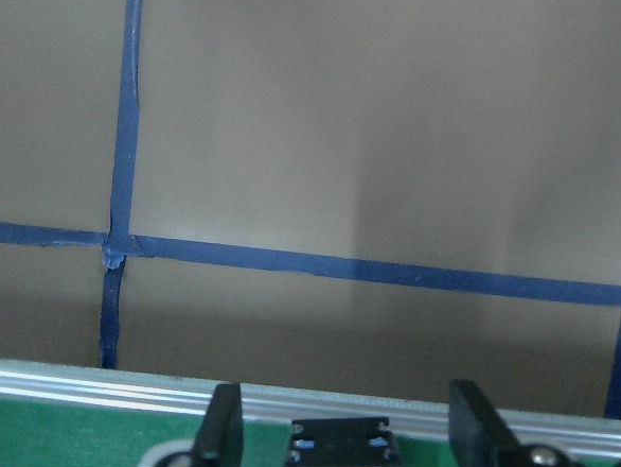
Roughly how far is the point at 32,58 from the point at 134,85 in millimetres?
50

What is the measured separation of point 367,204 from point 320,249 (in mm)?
31

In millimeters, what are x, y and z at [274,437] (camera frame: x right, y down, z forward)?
(-12, 70, 170)

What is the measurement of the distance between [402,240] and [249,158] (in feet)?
0.265

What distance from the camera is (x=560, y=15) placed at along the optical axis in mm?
216

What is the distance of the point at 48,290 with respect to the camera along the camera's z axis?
9.47 inches

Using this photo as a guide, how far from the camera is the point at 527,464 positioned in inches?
4.17

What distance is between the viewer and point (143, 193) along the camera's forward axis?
0.765ft

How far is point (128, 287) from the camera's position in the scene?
239 millimetres

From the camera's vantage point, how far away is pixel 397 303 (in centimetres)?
23.4

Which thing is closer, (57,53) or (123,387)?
(123,387)

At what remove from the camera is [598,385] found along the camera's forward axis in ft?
0.766

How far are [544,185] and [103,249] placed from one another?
0.686 feet

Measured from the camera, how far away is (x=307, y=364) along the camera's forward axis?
23.9cm

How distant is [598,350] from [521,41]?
14.7cm

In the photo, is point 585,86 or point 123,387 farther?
point 585,86

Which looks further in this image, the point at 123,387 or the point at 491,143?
the point at 491,143

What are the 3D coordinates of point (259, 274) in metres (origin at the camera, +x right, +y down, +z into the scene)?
(-0.025, 0.019, 0.235)

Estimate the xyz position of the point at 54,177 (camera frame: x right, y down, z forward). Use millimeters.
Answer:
(-123, -27, 234)

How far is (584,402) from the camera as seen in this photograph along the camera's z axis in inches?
9.24

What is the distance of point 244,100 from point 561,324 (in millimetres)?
181
